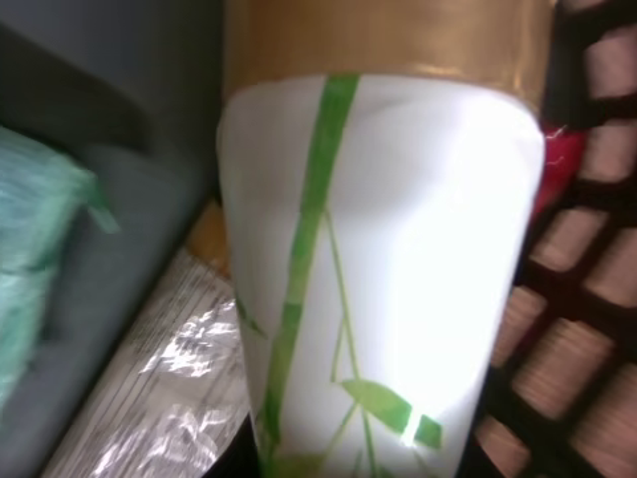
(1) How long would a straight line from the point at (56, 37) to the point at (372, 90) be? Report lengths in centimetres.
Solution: Estimated: 10 cm.
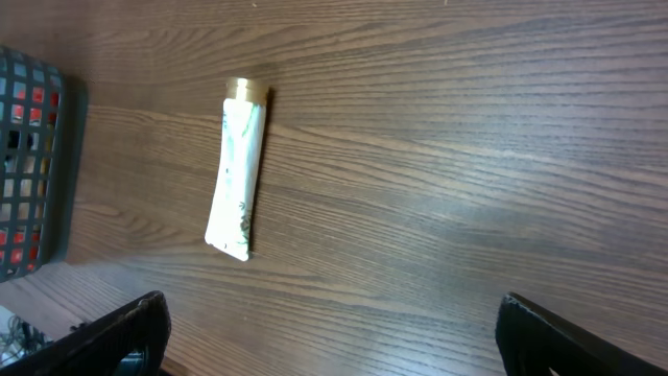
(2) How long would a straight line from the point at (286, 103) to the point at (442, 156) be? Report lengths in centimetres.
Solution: Estimated: 19 cm.
